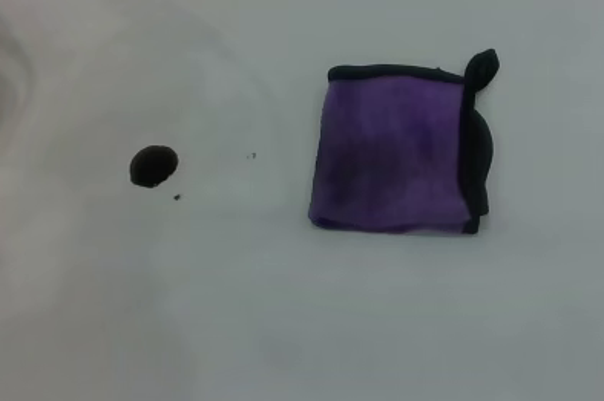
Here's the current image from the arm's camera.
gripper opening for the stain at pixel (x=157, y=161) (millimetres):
30
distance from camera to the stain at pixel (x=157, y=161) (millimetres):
612
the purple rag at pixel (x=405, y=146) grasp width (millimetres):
110
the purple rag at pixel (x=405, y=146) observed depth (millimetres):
587
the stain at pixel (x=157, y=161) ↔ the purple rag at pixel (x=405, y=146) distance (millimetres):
164
